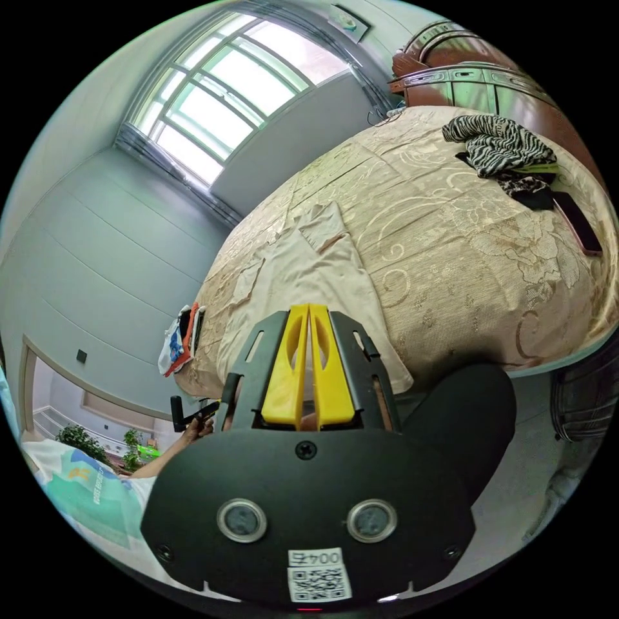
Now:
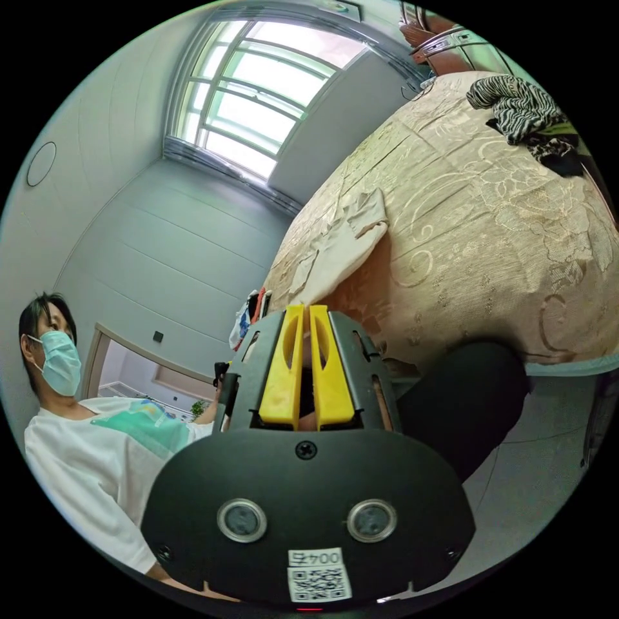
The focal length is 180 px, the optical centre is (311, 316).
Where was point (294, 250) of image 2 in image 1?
[232, 262]
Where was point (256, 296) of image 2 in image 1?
[189, 312]
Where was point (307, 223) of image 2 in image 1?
[248, 234]
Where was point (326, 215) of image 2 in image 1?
[272, 227]
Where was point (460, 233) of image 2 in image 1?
[436, 255]
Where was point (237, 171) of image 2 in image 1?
[181, 172]
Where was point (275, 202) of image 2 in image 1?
[215, 210]
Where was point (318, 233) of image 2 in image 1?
[264, 243]
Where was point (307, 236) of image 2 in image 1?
[248, 248]
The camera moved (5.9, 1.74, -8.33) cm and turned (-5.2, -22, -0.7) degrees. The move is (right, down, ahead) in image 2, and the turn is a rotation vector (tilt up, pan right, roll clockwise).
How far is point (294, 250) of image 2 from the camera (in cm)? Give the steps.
In image 1: (232, 262)
Lens distortion: too large to triangulate
Estimated depth ≈ 137.6 cm
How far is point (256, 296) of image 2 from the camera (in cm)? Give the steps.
In image 1: (189, 312)
Lens distortion: too large to triangulate
Estimated depth ≈ 139.6 cm
